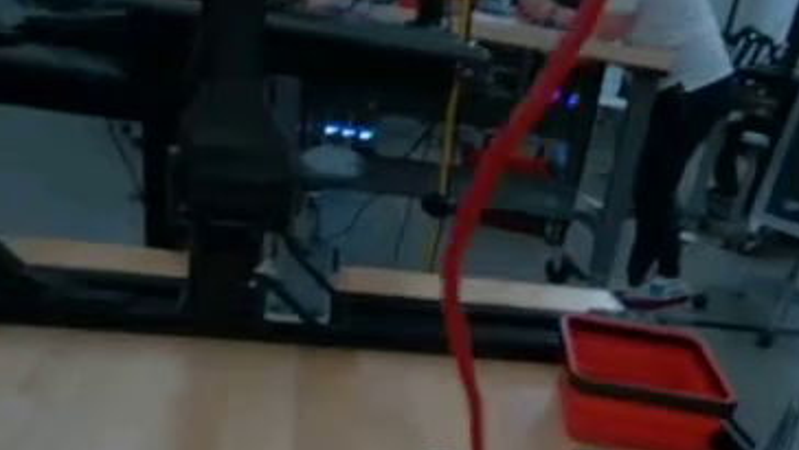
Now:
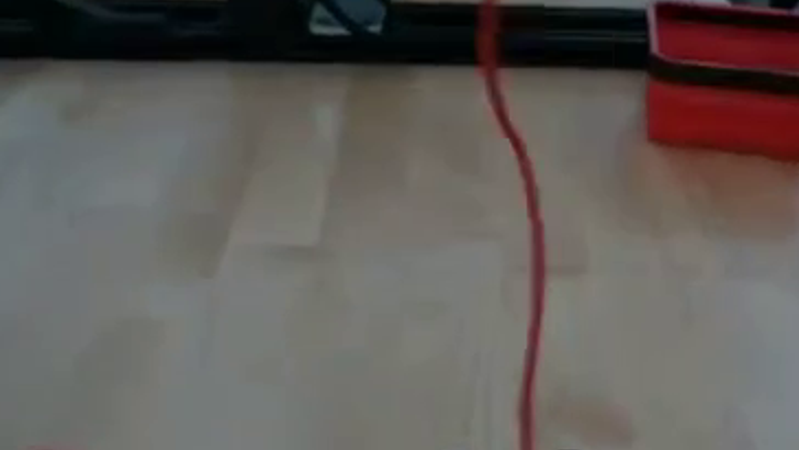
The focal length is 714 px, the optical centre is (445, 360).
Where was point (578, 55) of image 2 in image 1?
[499, 349]
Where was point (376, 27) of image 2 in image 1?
[325, 318]
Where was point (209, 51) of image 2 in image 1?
[168, 326]
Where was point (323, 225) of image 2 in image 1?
out of view
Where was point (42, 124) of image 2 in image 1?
[1, 394]
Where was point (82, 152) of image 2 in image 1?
[43, 429]
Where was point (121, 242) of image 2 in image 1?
out of view
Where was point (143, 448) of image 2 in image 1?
out of view
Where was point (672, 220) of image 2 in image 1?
out of view
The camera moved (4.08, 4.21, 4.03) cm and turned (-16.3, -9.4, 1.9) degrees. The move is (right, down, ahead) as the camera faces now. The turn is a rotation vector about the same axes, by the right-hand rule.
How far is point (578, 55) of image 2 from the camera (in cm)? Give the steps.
Same point in image 1: (499, 349)
Lens distortion: small
Without the rotation = (499, 349) rotated by (16.3, 9.4, -1.9) degrees = (622, 132)
Disparity in y = 132 - 55 = 77 px
Pixels from centre = 132 - 360 = -228 px
Depth = (focal length * move down - pixels from centre * move ahead) / disparity = (714 * 4.21 - (-228) * 4.03) / 77 = (3005.94 - (-918.84)) / 77 = 3924.78 / 77 = 51.0 cm
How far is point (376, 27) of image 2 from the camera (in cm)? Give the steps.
Same point in image 1: (325, 318)
Lens distortion: small
Without the rotation = (325, 318) rotated by (16.3, 9.4, -1.9) degrees = (436, 109)
Disparity in y = 109 - 27 = 82 px
Pixels from centre = 109 - 360 = -251 px
Depth = (focal length * move down - pixels from centre * move ahead) / disparity = (714 * 4.21 - (-251) * 4.03) / 82 = (3005.94 - (-1011.53)) / 82 = 4017.47 / 82 = 49.0 cm
